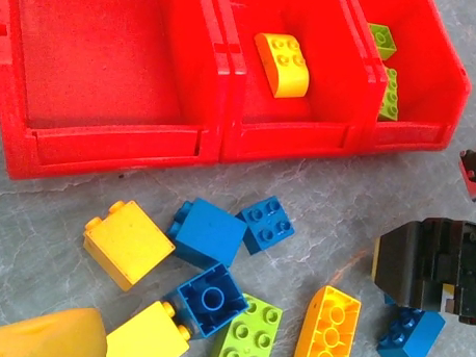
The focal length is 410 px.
Query: To stop the blue brick at (267,222) from being pushed sideways into the yellow lego at (127,243), which side of the blue brick at (267,222) should a stopper go on, left or right, as the camera sees it?
Result: Left.
Query: If this photo were rotated 90 degrees counterclockwise, would the blue brick at (267,222) be above or below the yellow lego at (127,243)?
Result: Above.
Query: Should the photographer's focus distance for the yellow brick at (284,62) be set nearer or farther compared with that for the yellow lego at (127,243)?
Result: Farther.
Query: Starting a slow upward pan at the bottom of the picture, which would a viewer see before the other: the blue brick at (267,222) or the yellow brick at (284,62)?
Result: The blue brick.
